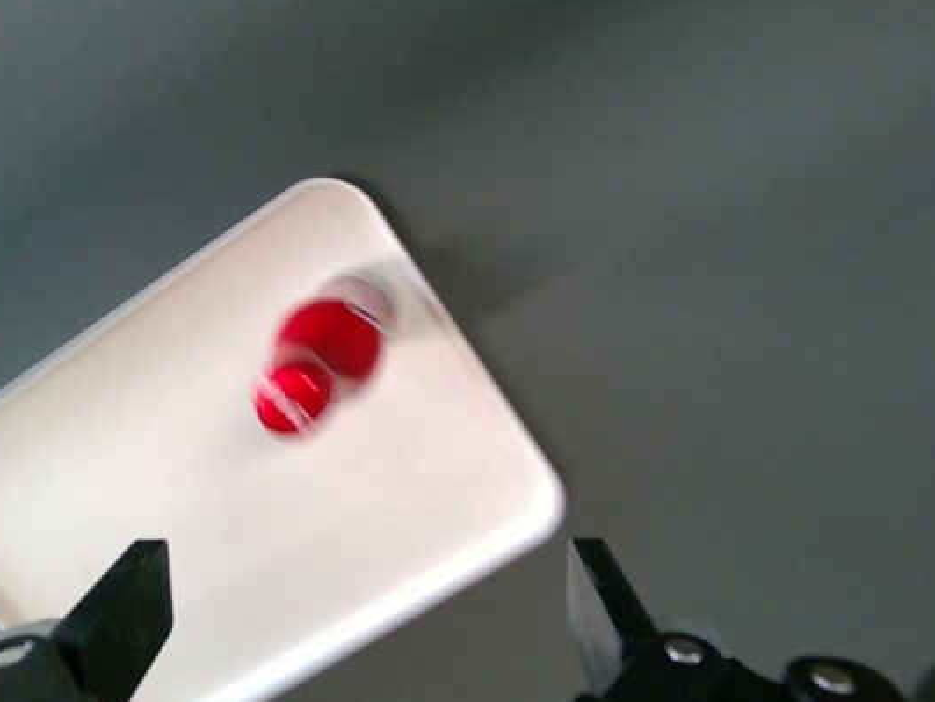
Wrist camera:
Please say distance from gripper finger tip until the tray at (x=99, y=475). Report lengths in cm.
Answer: 35.1 centimeters
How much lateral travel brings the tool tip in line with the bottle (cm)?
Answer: Left: 3.3 centimeters
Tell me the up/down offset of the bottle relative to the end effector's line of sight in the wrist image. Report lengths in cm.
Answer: Up: 1.3 centimeters
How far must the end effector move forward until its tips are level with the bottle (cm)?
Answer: 16.0 centimeters
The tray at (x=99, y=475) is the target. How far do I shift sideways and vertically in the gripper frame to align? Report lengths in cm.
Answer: Left: 19.3 centimeters / down: 8.6 centimeters
